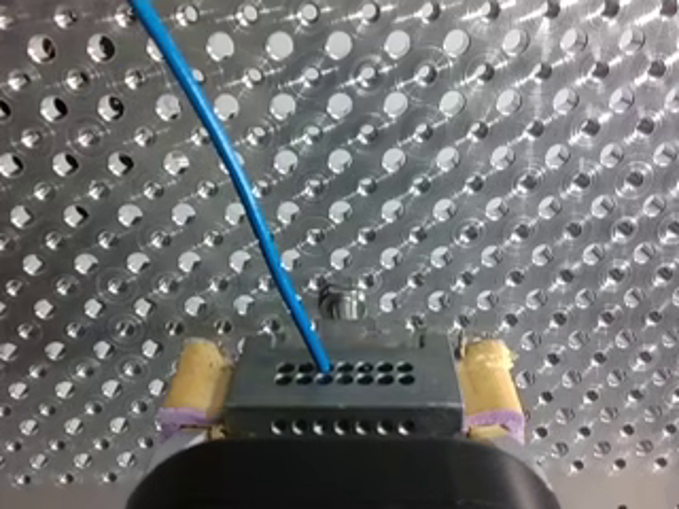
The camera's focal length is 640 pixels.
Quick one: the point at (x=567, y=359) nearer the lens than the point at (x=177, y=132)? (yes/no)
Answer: no
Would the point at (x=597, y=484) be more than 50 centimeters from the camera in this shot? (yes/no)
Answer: no
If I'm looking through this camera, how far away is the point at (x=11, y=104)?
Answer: 21.4 centimeters
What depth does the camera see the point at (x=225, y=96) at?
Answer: 21.4 centimeters
